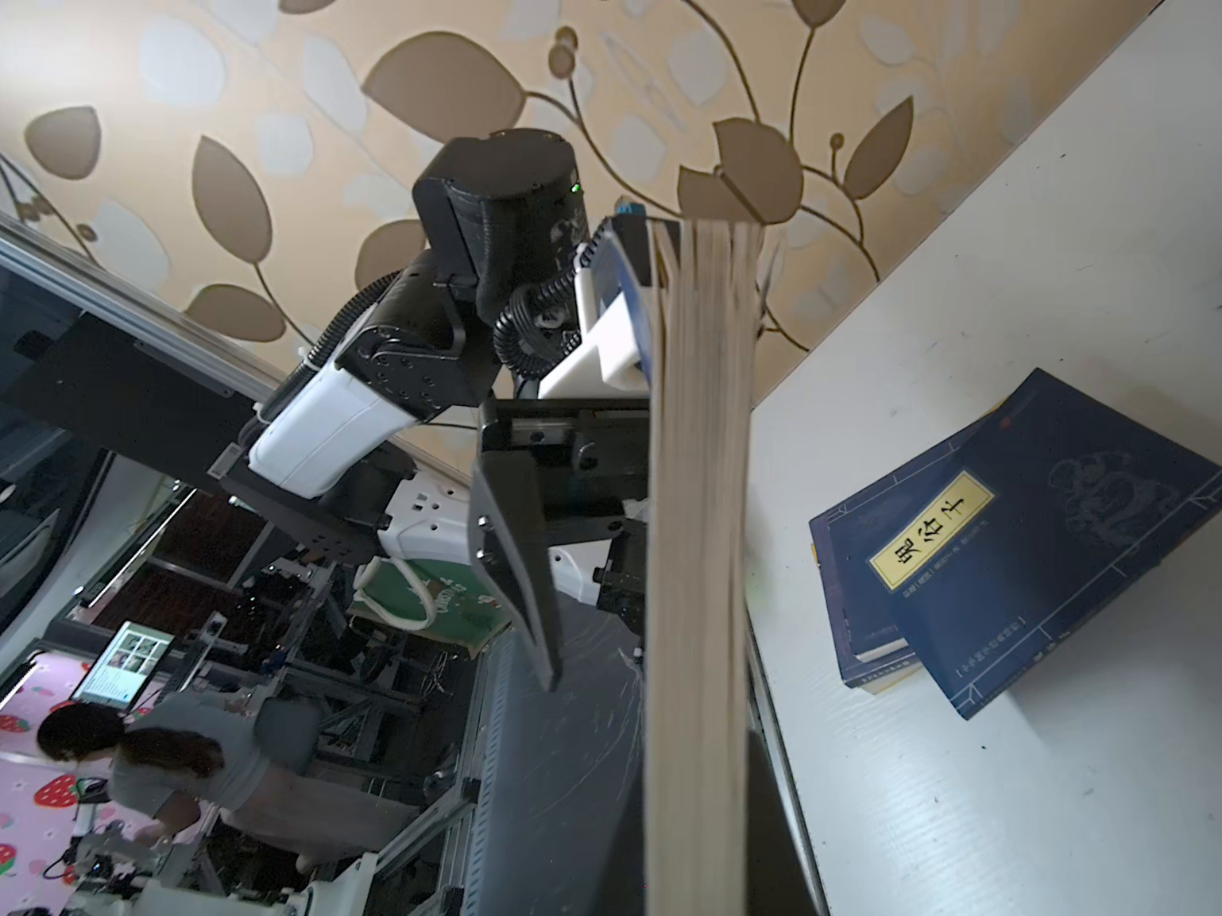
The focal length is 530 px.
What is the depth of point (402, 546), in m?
0.458
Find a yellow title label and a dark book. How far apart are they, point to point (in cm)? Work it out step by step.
Yellow title label: pixel (962, 501), depth ~ 38.1 cm
Dark book: pixel (978, 550), depth ~ 35.4 cm
Gap across the image ~ 2.9 cm
Depth gap = 38.1 - 35.4 = 2.7 cm
Straight-line distance = sqrt(gap across the image**2 + depth gap**2) = sqrt(2.9**2 + 2.7**2) = 4.0 cm
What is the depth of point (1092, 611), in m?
0.302
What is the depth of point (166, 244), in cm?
58.8
